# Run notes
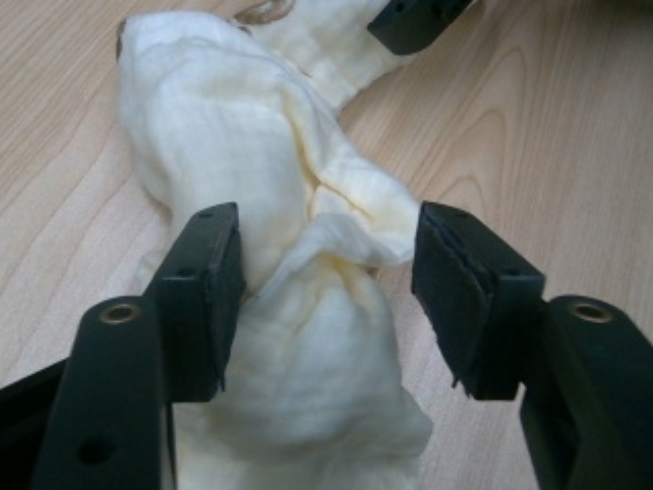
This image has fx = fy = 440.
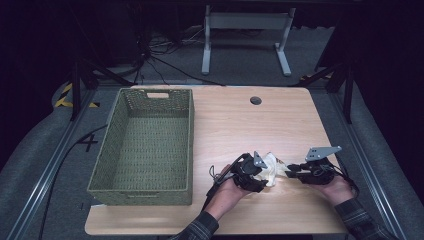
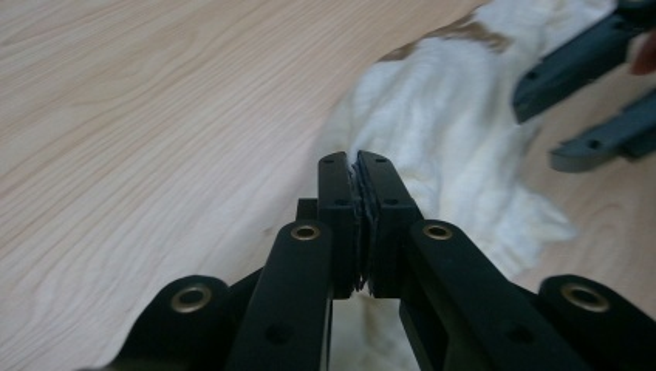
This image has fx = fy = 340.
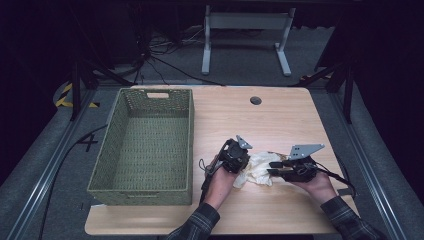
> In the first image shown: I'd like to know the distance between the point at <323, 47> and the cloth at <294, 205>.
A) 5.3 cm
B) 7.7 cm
B
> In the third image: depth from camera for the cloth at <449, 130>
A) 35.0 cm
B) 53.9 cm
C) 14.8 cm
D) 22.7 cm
C
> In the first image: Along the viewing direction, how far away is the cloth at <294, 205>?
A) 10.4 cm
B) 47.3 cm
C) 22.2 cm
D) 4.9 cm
A
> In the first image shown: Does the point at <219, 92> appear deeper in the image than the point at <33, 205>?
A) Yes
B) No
B
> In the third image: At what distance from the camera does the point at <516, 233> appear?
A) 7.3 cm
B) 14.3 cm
B
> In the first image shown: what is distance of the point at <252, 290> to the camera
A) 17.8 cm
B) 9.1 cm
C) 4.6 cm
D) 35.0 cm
B
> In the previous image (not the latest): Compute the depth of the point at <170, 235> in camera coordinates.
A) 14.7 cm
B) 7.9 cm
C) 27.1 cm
A
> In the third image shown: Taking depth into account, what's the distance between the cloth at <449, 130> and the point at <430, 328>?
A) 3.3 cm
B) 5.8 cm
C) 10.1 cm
C
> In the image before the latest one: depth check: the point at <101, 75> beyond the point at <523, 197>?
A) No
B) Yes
B
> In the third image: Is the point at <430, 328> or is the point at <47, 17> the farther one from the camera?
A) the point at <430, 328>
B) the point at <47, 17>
B
